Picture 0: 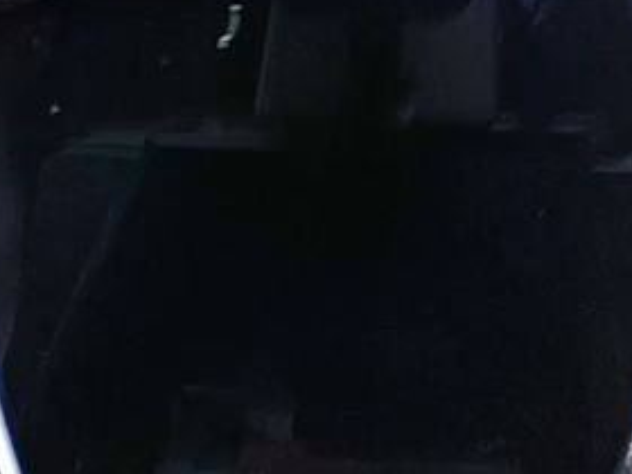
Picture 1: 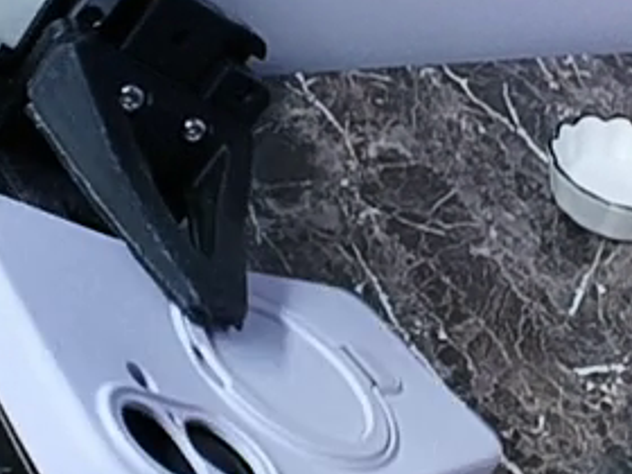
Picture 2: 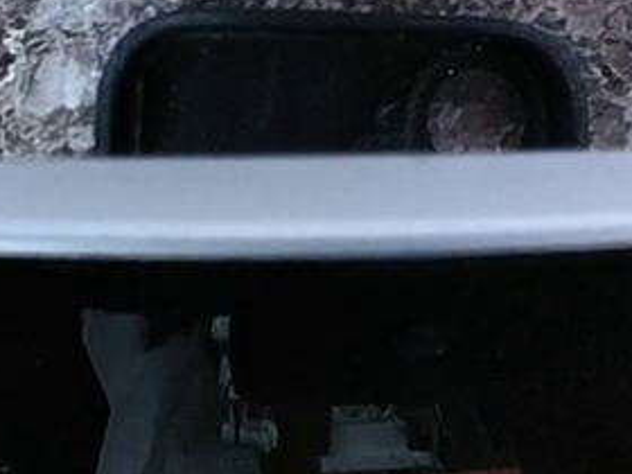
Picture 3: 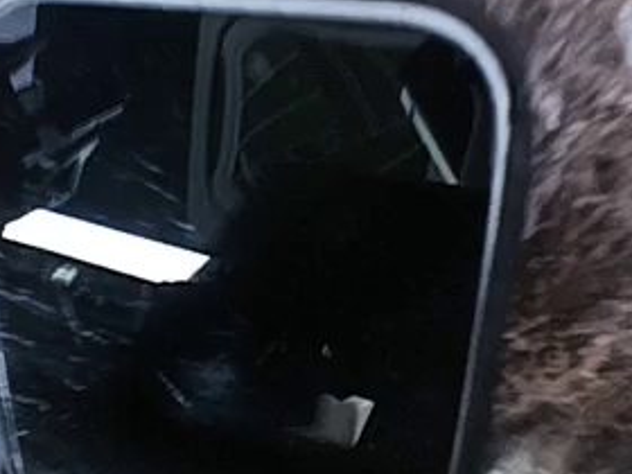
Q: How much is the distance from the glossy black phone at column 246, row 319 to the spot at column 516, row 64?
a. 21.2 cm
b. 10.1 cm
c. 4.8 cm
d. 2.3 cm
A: c
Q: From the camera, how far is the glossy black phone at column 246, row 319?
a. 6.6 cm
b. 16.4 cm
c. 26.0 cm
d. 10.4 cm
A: d
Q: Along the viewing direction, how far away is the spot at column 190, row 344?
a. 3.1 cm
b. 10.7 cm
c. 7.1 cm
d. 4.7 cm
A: b
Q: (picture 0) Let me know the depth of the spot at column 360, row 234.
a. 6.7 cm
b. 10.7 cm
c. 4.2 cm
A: a
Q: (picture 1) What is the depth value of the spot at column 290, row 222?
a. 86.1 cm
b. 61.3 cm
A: b
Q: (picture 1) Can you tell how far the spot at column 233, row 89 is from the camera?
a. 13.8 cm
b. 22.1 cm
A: b
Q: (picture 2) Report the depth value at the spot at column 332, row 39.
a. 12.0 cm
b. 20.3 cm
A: a
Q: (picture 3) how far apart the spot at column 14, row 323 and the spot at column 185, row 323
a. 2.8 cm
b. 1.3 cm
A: a
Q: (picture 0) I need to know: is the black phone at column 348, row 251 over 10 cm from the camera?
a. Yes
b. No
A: b
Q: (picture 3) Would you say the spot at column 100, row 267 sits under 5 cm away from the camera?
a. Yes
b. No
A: b
